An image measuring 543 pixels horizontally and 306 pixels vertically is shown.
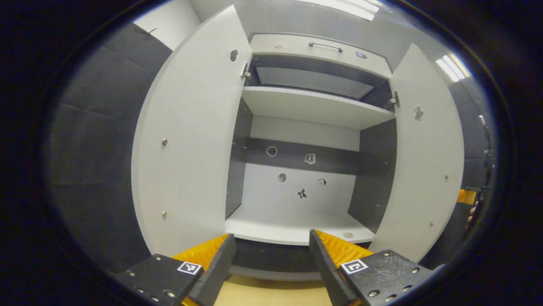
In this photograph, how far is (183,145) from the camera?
7.57 inches

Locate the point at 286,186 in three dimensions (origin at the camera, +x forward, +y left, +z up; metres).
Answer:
(0.626, -0.066, -0.163)

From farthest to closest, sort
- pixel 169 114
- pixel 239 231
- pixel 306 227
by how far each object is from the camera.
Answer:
pixel 306 227, pixel 239 231, pixel 169 114

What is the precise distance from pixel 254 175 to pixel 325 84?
561 millimetres

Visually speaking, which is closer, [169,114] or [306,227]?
[169,114]

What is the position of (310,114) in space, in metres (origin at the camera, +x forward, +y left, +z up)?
(0.553, -0.154, 0.170)

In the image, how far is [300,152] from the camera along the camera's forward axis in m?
0.630

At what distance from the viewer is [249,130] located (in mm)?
622

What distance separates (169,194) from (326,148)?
61.1 centimetres

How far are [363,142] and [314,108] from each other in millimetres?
312

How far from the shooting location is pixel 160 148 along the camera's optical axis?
143mm

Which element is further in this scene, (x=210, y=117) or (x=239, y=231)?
(x=239, y=231)

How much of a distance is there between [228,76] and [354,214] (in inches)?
28.64

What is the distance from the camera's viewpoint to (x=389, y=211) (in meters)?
0.306

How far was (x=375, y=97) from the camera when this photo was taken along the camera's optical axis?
1.601 feet

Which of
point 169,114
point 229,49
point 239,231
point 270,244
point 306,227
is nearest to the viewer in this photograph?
point 169,114

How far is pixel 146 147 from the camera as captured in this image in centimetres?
12.1

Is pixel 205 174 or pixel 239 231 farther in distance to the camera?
pixel 239 231

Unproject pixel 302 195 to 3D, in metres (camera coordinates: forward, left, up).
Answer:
(0.623, -0.138, -0.212)

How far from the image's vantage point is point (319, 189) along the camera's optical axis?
2.042ft

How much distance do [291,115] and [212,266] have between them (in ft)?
1.969

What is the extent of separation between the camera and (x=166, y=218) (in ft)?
0.488

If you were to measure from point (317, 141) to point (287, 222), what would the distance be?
0.398 meters
